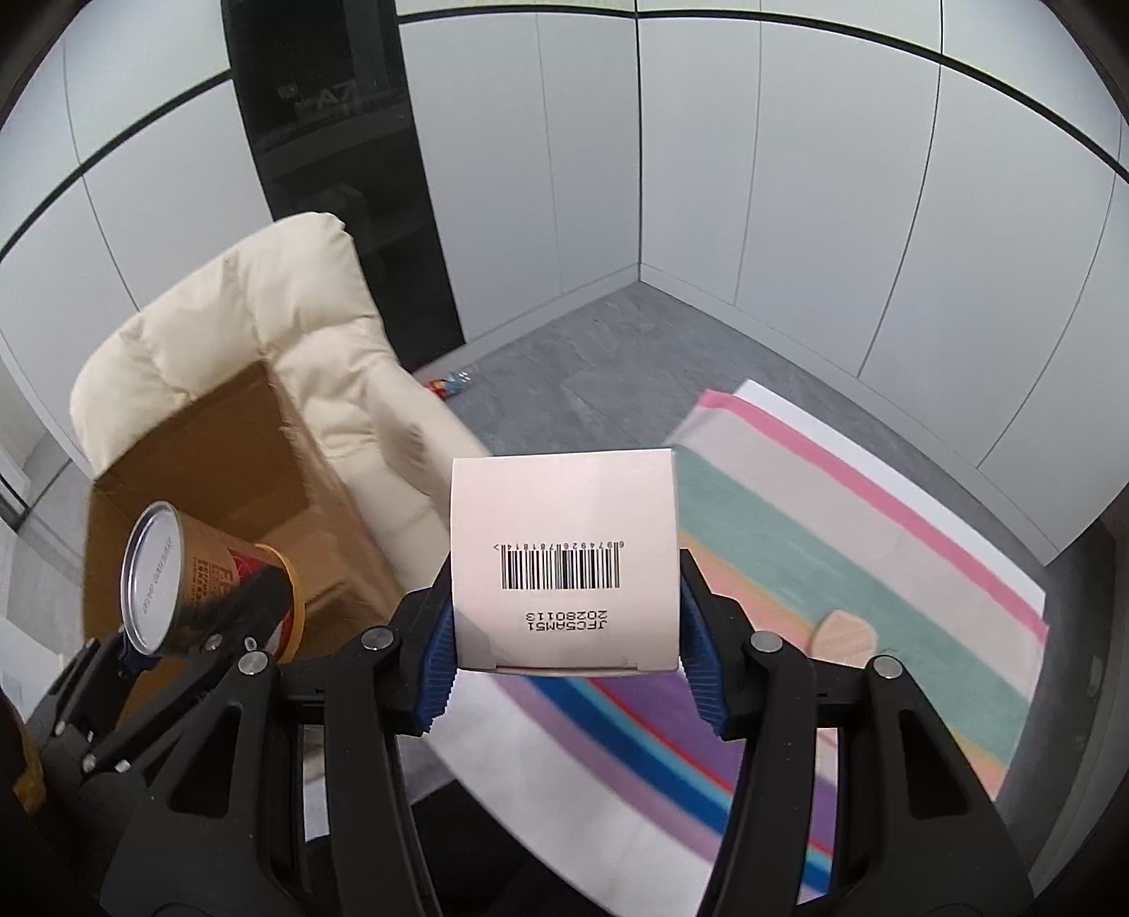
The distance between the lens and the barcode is 8.8 cm.
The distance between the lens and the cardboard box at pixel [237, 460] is 39.0 cm.
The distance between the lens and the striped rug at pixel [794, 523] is 39.3 cm.
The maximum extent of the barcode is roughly 2.5 cm.
